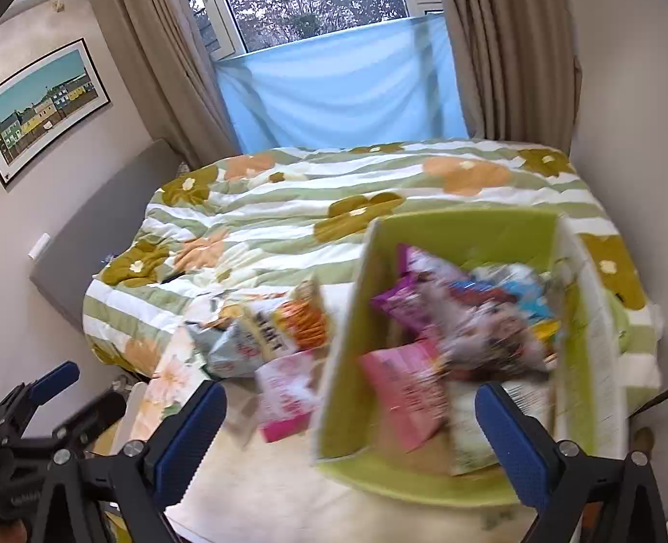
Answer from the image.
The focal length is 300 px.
**Please tell me the depth of point (463, 269) as seen from the camera. In inches, please. Digits only.**
14.9

**distance camera point (535, 140)
In inches, please. Digits only.**
44.1

**between point (188, 225) and point (341, 129) which is further from camera**
point (341, 129)

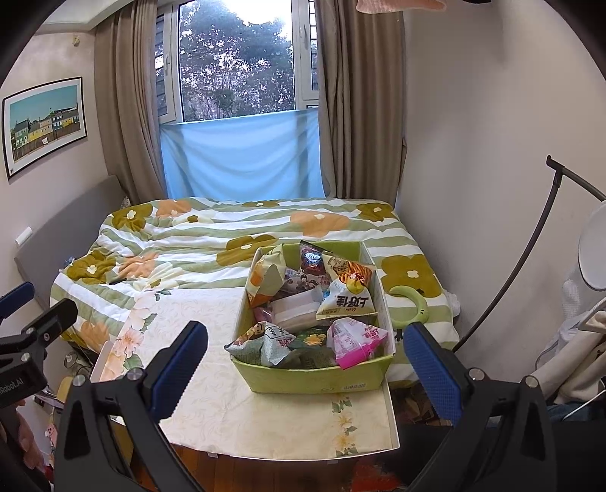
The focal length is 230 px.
**Please tell me the depth of point (275, 61) as seen from the camera. In inches, please. Digits only.**
46.7

**distance camera point (262, 189)
In inches, please. Digits only.**
68.3

**between point (395, 286) and point (264, 91) which is further from camera**
point (264, 91)

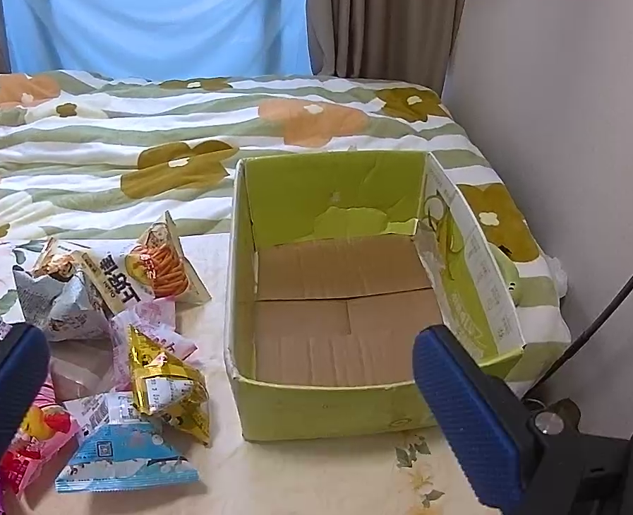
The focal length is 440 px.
**Please tell me the depth of point (387, 0) as seen from the camera. In inches, please. Digits only.**
52.4

**distance camera point (150, 315)
In inches, please. Digits only.**
16.6

**between point (64, 315) and point (24, 441) which is further from camera**
point (64, 315)

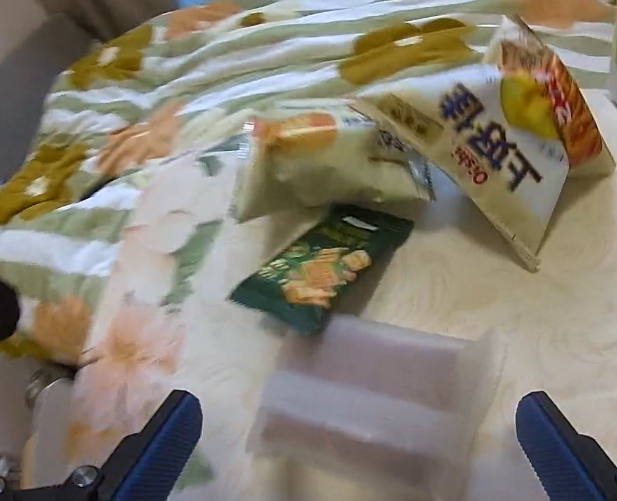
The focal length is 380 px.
**Please tell me the depth of point (262, 400) as seen from the camera. In inches, please. Digits only.**
5.9

**distance camera point (470, 417)
In inches, please. Digits only.**
4.9

**between point (71, 171) and point (332, 175) which is further from camera**
point (71, 171)

